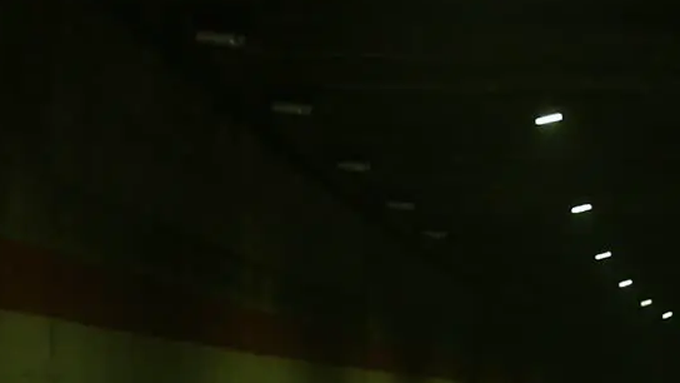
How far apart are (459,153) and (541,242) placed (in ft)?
50.1

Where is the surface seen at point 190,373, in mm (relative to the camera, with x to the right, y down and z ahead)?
(-2072, 2532, 23268)

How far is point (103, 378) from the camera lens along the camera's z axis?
19.3 meters

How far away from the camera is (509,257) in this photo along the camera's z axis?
5029 centimetres

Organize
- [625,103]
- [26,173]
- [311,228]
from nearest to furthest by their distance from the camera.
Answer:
[26,173] → [625,103] → [311,228]

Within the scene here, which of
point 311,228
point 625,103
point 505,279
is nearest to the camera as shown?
point 625,103

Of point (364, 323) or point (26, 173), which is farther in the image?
point (364, 323)

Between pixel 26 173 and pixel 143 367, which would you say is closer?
pixel 26 173

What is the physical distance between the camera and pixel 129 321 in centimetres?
2044

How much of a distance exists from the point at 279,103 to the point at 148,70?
12.8 ft

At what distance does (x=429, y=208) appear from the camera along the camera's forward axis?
125ft

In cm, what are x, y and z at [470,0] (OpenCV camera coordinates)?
(152, -222, 1932)

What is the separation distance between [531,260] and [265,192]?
23794 mm

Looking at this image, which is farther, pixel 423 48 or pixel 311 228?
pixel 311 228

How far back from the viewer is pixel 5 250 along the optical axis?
53.2 ft

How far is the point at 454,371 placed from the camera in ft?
171

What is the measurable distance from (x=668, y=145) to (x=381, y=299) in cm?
1307

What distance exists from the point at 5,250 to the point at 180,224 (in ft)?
22.6

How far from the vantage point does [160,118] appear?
2176 centimetres

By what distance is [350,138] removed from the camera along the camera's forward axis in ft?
94.4

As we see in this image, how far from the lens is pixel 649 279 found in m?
58.3

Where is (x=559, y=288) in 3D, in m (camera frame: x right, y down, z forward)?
(8.17, 3.61, 61.46)

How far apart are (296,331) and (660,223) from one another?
1319cm
